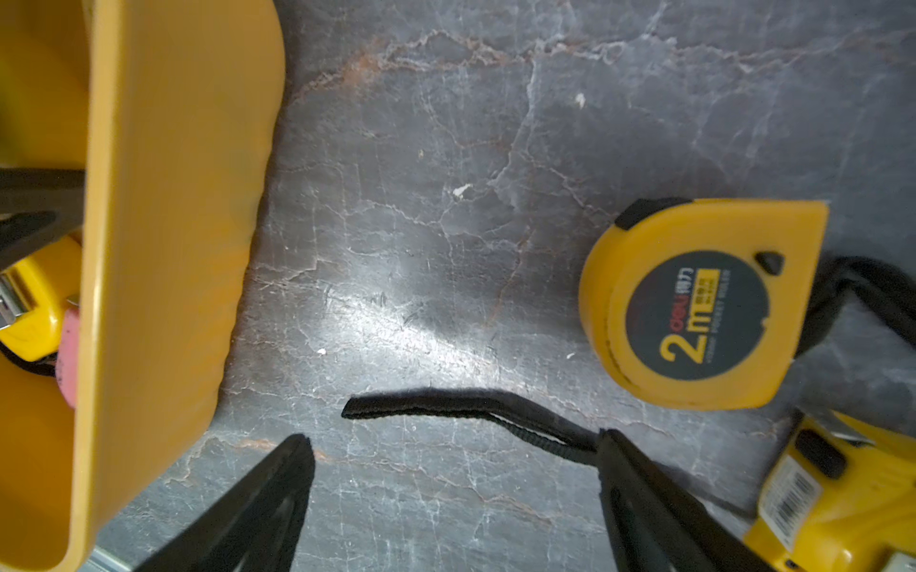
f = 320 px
Robot: what's my move to the barcoded tape measure seen at (832, 500) in my own frame, on all axes?
A. left 0.113m, down 0.011m and back 0.004m B. right 0.113m, down 0.011m and back 0.004m
B
